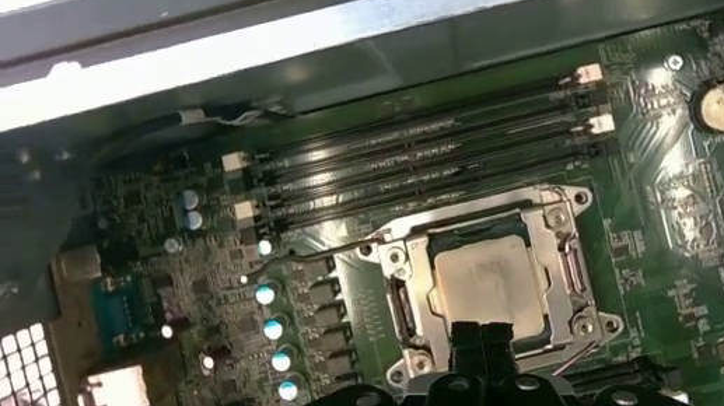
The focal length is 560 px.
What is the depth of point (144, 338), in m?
0.238
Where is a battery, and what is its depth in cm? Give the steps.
Position in the image: (720, 107)
Edge pixels: (720, 81), (720, 133)
Span in the image = 133 - 81 = 52 px
Physical span ≈ 2.1 cm
Depth = focal length × physical span / span in the image = 560 × 2.1 / 52 = 22.6 cm
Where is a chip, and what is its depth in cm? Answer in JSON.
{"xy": [485, 282], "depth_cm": 22.8}
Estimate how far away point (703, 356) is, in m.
0.233
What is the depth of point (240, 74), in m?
0.094
